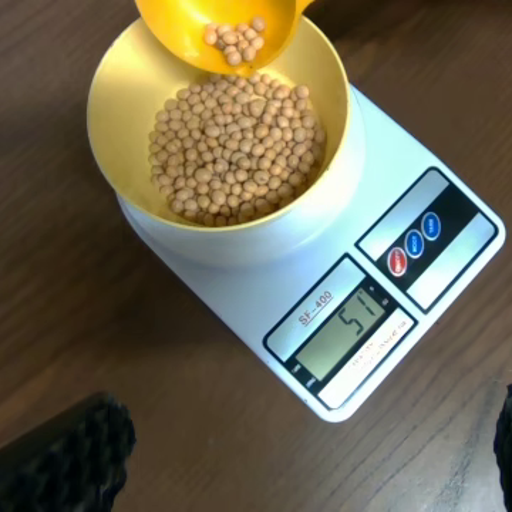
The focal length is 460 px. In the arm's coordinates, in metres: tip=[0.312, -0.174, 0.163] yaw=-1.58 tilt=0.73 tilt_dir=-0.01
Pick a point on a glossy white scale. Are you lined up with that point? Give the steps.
Glossy white scale: pixel (391, 157)
Going straight down, the gripper lands at: (312, 398)
Offset right in the image ≈ 0.044 m
Offset up in the image ≈ 0.135 m
Image right, in the arm's axes = (cos(yaw), sin(yaw)) = (cos(-1.58), sin(-1.58)) = (-0.009, -1.000)
Image up, in the arm's axes = (-sin(yaw), cos(yaw)) = (1.000, -0.009)
Move = offset right × image right + offset up × image up = 0.044 × (-0.009, -1.000) + 0.135 × (1.000, -0.009) = (0.135, -0.045) m
New position = tip + move = (0.312, -0.174) + (0.135, -0.045) = (0.447, -0.219) m
Distance to move = √(0.135² + (-0.045)²) = 0.142 m
Lined up (within 0.02 m)? 0.142 ≥ 0.02, so no
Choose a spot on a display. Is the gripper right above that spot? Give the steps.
Display: pixel (349, 330)
Going straight down, the gripper lands at: (312, 398)
Offset right in the image ≈ 0.019 m
Offset up in the image ≈ 0.035 m
Image right, in the arm's axes = (cos(yaw), sin(yaw)) = (cos(-1.58), sin(-1.58)) = (-0.009, -1.000)
Image up, in the arm's axes = (-sin(yaw), cos(yaw)) = (1.000, -0.009)
Move = offset right × image right + offset up × image up = 0.019 × (-0.009, -1.000) + 0.035 × (1.000, -0.009) = (0.035, -0.019) m
New position = tip + move = (0.312, -0.174) + (0.035, -0.019) = (0.347, -0.193) m
Distance to move = √(0.035² + (-0.019)²) = 0.040 m
Lined up (within 0.02 m)? 0.040 ≥ 0.02, so no
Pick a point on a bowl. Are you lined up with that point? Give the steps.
Bowl: pixel (128, 86)
Going straight down, the gripper lands at: (312, 398)
Offset right in the image ≈ -0.093 m
Offset up in the image ≈ 0.147 m
Image right, in the arm's axes = (cos(yaw), sin(yaw)) = (cos(-1.58), sin(-1.58)) = (-0.009, -1.000)
Image up, in the arm's axes = (-sin(yaw), cos(yaw)) = (1.000, -0.009)
Move = offset right × image right + offset up × image up = -0.093 × (-0.009, -1.000) + 0.147 × (1.000, -0.009) = (0.148, 0.092) m
New position = tip + move = (0.312, -0.174) + (0.148, 0.092) = (0.460, -0.082) m
Distance to move = √(0.148² + 0.092²) = 0.174 m
Lined up (within 0.02 m)? 0.174 ≥ 0.02, so no
